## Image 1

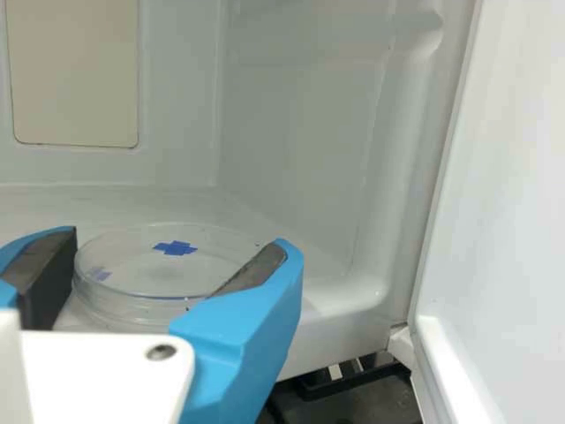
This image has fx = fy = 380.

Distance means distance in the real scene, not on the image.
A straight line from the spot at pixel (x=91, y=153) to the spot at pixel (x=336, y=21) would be 25.0 cm long.
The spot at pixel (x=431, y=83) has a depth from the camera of 18.3 cm.
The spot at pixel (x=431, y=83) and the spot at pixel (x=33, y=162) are 33.0 cm apart.
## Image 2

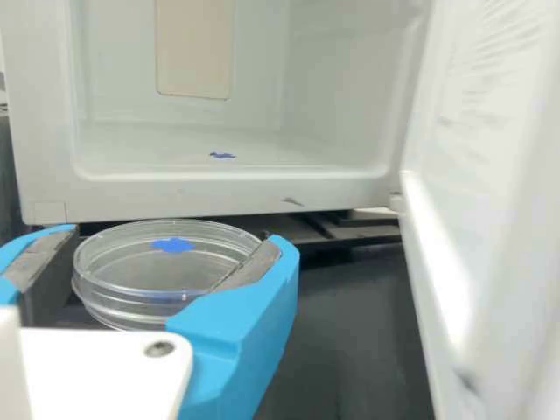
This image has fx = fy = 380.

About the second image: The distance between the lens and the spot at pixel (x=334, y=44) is 44.4 cm.
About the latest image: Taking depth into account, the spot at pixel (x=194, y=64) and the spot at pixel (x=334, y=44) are 19.1 cm apart.
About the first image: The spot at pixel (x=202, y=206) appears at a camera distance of 34.6 cm.
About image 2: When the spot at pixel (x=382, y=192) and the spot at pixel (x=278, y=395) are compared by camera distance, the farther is the spot at pixel (x=382, y=192).
